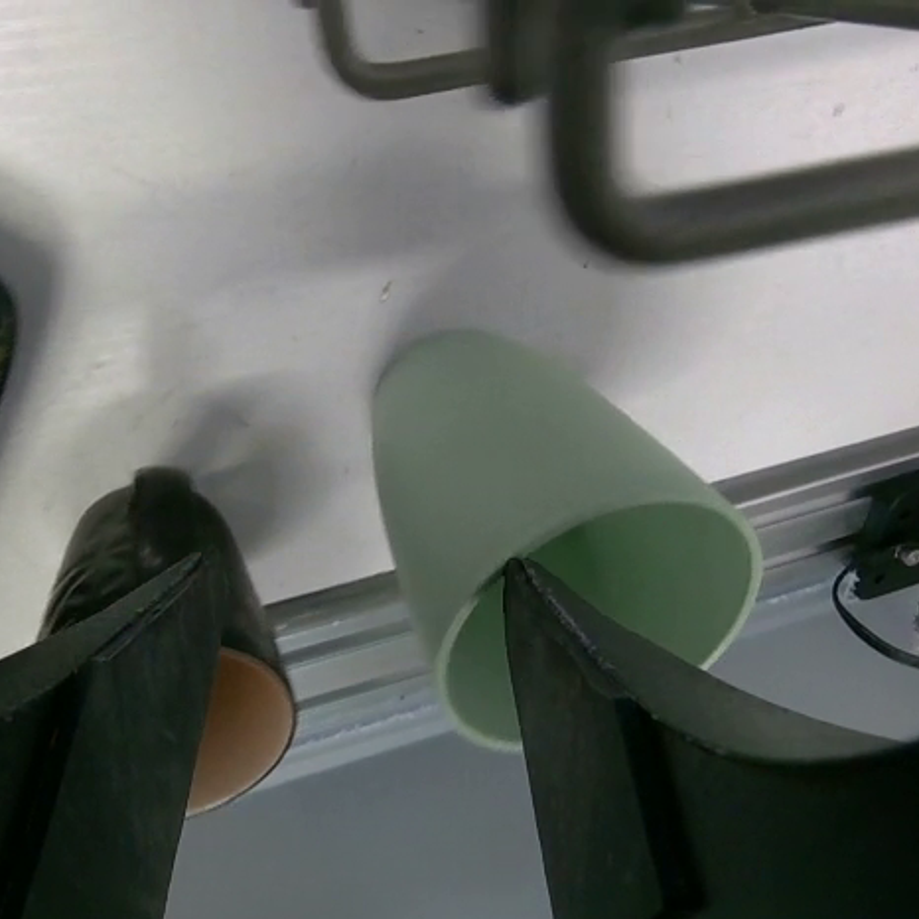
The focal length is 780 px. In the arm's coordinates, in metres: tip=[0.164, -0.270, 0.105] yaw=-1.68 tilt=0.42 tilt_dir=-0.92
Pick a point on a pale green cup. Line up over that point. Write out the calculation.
Pale green cup: at (501, 458)
Spot straight below the gripper: (272, 358)
Gap right in the picture ≈ 0.038 m
Gap up in the picture ≈ 0.006 m, ignoring height (the point only appears below the landing spot because of the viewpoint)
Picture right, in the arm's axes = (cos(yaw), sin(yaw)) = (cos(-1.68), sin(-1.68)) = (-0.109, -0.994)
Picture up, in the arm's axes = (-sin(yaw), cos(yaw)) = (0.994, -0.109)
Move = gap right * picture right + gap up * picture up = 0.038 * (-0.109, -0.994) + 0.006 * (0.994, -0.109) = (0.002, -0.038) m
New position = tip + move = (0.164, -0.270) + (0.002, -0.038) = (0.166, -0.308) m
Length of the move = sqrt(0.002^2 + (-0.038)^2) = 0.038 m
Lined up already (within 0.02 m)? 0.038 >= 0.02, so no
